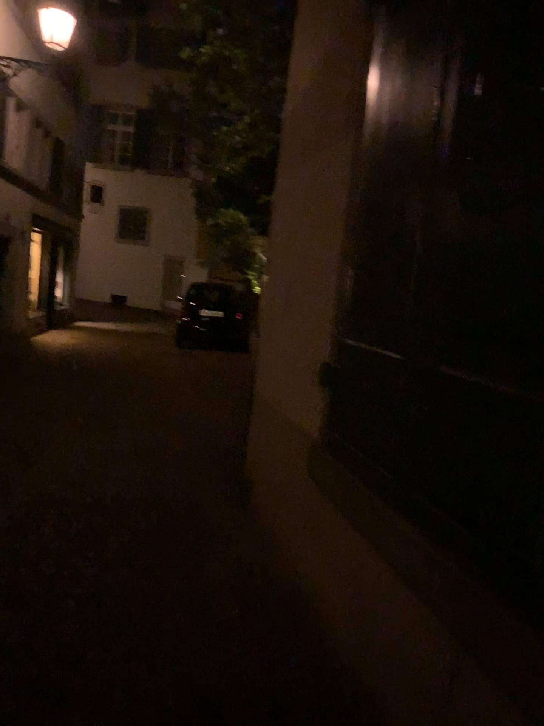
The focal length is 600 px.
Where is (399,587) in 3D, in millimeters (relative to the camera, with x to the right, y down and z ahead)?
(394, 711, 1847)

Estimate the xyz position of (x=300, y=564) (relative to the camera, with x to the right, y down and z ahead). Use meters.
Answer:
(0.13, 0.95, 2.74)

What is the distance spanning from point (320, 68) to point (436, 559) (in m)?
2.36

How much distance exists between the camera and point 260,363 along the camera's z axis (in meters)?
3.42

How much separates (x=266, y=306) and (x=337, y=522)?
1.46 metres

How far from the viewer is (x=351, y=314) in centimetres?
246

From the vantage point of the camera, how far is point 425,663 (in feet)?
5.38

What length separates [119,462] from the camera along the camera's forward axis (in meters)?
4.91

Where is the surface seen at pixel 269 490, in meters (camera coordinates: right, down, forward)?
(-0.01, 0.73, 3.25)

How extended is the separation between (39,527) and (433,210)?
2.94m

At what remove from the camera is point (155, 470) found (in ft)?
15.8

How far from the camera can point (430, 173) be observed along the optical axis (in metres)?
1.85

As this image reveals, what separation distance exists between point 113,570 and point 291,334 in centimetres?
154

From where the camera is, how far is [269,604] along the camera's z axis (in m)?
2.92

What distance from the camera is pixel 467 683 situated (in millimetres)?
1455

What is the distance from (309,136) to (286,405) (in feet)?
4.51

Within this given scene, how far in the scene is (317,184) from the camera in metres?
2.97
